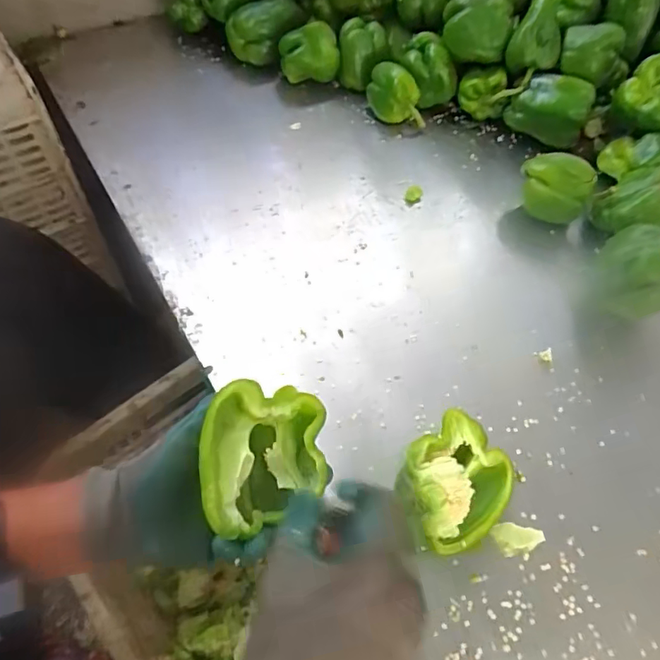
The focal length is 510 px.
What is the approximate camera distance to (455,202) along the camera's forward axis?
674 millimetres

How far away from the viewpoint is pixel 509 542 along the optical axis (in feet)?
1.410

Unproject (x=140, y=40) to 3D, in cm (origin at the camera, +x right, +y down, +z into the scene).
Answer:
(-31.1, -47.6, 85.4)

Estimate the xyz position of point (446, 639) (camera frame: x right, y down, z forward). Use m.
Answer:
(0.090, 0.238, 0.390)

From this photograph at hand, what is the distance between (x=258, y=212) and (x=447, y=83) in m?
0.367

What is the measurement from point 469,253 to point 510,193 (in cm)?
13.6

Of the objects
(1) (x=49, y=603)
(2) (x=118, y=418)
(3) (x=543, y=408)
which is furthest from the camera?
(1) (x=49, y=603)

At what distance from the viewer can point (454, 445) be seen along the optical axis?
43.2 centimetres

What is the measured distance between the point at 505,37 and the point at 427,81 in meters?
0.128

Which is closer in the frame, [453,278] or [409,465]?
[409,465]

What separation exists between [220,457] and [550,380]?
34.4 centimetres

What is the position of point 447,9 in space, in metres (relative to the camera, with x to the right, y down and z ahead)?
(0.168, -0.458, 0.738)

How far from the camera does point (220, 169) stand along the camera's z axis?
691 mm

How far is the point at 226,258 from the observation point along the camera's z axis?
0.600 metres

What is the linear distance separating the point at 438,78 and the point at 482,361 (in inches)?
18.13

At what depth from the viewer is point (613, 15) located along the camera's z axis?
2.445ft

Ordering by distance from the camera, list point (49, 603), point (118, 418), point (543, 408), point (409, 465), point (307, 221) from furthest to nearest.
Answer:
point (49, 603) → point (307, 221) → point (118, 418) → point (543, 408) → point (409, 465)

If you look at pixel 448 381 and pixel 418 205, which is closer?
pixel 448 381

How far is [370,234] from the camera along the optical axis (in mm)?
635

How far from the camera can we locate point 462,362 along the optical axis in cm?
53.3

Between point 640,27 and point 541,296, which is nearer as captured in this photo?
point 541,296

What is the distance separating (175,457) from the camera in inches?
15.20

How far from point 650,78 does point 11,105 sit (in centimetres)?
79.1
